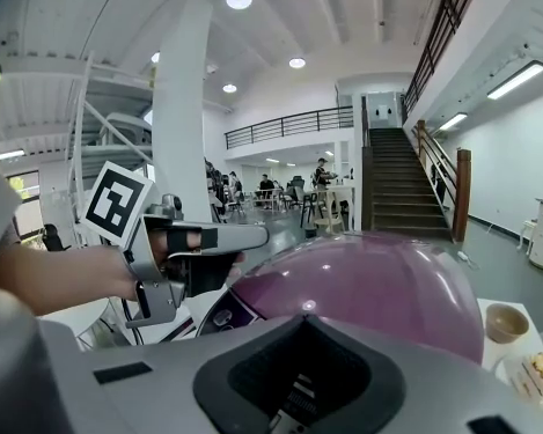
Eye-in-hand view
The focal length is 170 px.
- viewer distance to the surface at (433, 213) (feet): 6.7
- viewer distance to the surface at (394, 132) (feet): 14.4
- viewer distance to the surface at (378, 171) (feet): 10.9
